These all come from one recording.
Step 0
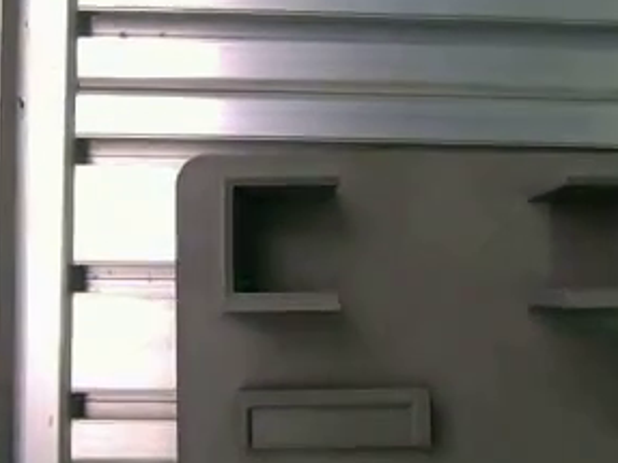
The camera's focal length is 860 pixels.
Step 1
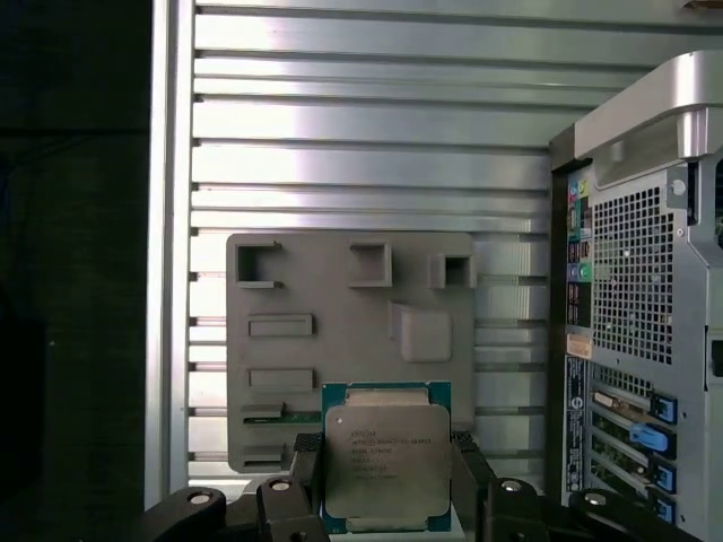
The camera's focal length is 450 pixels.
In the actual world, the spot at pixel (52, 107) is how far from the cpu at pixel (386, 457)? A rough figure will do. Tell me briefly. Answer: Straight line: 1433mm.
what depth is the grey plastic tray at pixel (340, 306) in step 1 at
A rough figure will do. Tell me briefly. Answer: Close to 395mm.
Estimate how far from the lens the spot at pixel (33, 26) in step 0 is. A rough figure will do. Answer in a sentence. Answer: The depth is 272mm.
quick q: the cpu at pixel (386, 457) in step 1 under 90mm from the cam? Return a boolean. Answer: False
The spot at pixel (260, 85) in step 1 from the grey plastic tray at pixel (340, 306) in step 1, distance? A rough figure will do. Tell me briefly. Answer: ~211mm
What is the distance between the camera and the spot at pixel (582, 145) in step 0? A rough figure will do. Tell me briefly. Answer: Maybe 276mm.
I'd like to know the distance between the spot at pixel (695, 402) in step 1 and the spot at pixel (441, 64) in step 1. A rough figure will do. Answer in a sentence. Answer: The distance is about 328mm.
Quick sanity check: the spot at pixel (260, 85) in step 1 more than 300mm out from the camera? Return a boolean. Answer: True
